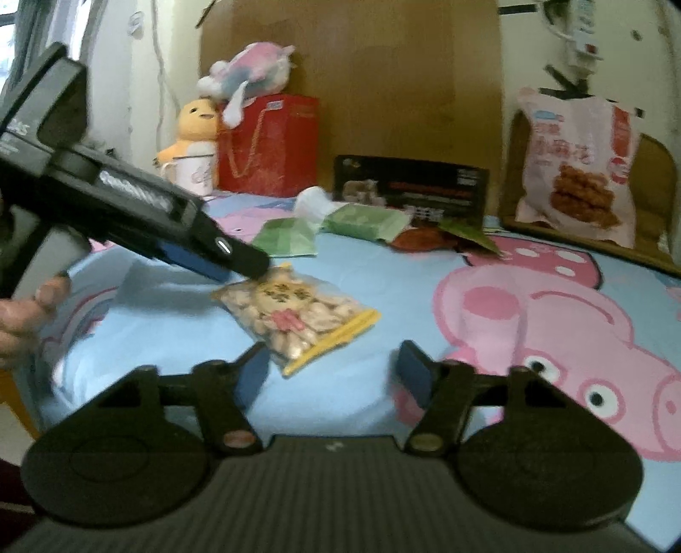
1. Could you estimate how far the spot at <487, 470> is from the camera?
about 1.8 in
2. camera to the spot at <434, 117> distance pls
about 18.5 in
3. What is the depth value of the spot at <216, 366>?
about 3.6 in
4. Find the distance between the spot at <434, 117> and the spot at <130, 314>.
about 20.2 in
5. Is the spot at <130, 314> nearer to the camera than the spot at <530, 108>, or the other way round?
the spot at <130, 314>
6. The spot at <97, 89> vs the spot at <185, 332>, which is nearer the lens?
the spot at <185, 332>
